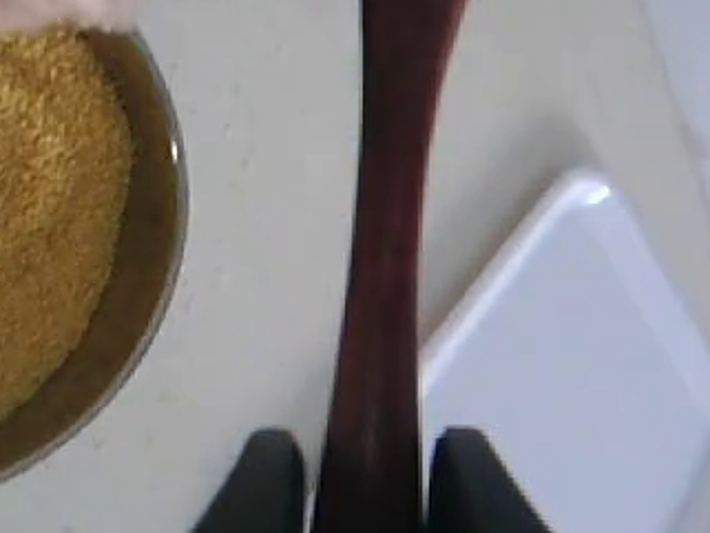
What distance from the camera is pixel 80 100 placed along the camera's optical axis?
277 mm

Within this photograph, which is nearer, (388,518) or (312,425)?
(388,518)

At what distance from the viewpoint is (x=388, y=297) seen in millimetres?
104

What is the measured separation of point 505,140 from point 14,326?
24.1cm

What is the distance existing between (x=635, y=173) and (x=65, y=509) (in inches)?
12.05

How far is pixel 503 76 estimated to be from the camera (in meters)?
0.451

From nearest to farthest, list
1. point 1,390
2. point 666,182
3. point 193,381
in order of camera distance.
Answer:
point 1,390
point 193,381
point 666,182

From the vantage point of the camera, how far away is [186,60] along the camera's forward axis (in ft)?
1.155

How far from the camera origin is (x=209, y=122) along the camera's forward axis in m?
0.357

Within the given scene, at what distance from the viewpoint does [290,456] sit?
4.26 inches

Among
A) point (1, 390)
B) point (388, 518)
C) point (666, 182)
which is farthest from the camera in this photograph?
point (666, 182)

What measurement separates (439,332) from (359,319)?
0.310 metres

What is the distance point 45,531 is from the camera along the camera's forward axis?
0.320 m

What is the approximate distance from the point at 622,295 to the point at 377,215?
1.340 feet

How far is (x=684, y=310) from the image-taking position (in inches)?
19.99

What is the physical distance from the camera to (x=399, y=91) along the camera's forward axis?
0.352ft

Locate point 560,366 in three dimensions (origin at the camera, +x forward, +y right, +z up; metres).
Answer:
(0.466, 0.088, -0.042)

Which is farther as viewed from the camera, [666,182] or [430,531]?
[666,182]

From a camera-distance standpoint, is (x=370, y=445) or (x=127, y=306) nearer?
(x=370, y=445)

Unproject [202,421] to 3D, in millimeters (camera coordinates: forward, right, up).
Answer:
(353, -49, -50)

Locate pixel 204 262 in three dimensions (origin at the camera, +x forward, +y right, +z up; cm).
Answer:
(35.5, -4.9, 0.2)

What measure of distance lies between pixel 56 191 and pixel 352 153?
0.477 ft

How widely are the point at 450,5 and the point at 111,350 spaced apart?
183 millimetres
